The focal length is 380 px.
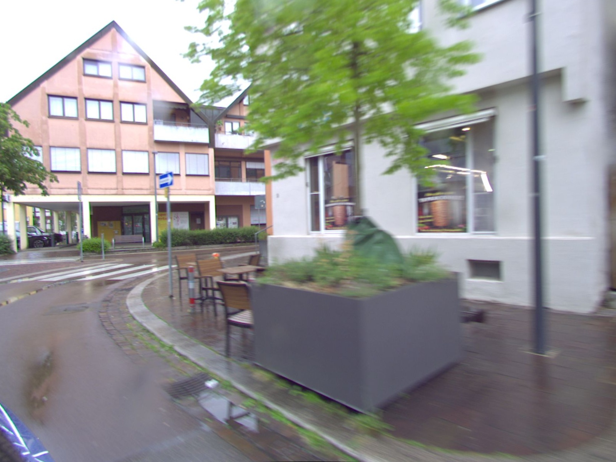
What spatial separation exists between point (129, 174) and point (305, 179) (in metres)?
20.5

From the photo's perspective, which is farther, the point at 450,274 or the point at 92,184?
the point at 92,184

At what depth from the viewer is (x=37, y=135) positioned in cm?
2386

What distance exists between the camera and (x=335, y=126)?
2960mm

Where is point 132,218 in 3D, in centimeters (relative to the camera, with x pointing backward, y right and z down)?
(-3052, -1387, -99)

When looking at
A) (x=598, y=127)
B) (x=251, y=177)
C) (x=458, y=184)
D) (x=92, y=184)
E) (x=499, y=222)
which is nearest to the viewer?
(x=598, y=127)

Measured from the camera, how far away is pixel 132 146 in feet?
85.2

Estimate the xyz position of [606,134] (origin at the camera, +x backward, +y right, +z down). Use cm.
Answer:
(-541, 425, -133)

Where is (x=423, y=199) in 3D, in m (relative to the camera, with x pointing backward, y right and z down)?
(-7.17, 2.17, -0.58)

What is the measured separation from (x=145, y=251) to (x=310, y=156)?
731 inches

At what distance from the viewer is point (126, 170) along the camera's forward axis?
2595cm

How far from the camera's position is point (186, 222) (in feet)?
98.6

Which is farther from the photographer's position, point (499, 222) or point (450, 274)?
point (499, 222)

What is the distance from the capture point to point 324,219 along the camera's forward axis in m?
8.99

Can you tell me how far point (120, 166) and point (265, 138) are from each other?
2464 centimetres

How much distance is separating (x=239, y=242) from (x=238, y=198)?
4748mm

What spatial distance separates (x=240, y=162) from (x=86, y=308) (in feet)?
49.5

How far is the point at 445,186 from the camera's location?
269 inches

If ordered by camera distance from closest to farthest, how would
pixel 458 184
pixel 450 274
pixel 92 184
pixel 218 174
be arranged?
pixel 450 274 → pixel 458 184 → pixel 92 184 → pixel 218 174

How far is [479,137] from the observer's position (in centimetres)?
630

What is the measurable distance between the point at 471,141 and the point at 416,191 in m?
1.31

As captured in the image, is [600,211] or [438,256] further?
[600,211]

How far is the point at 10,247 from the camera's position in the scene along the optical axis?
23.2m
